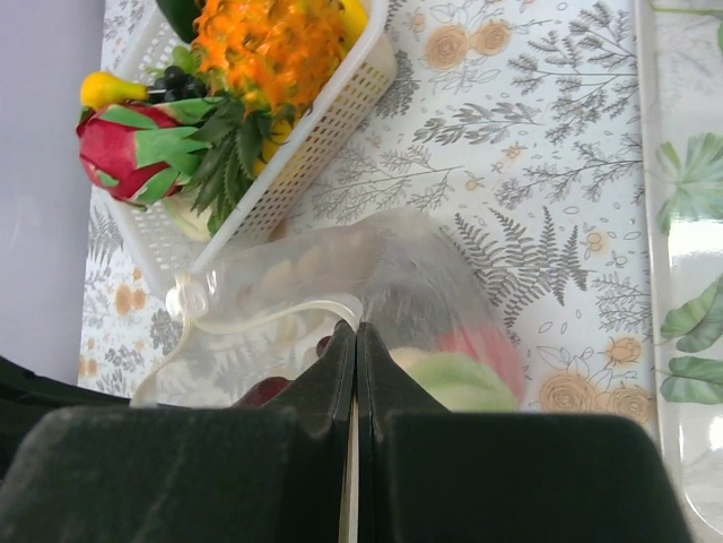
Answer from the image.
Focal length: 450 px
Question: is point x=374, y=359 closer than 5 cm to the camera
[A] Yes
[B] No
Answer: B

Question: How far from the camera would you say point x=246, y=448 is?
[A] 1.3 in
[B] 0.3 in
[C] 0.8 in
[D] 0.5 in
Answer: A

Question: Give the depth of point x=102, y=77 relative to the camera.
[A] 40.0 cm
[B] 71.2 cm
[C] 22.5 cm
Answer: A

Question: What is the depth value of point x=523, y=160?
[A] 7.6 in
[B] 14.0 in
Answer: B

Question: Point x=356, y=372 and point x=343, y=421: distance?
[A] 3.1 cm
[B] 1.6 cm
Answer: A

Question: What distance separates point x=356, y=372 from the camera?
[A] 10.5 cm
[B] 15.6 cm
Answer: A

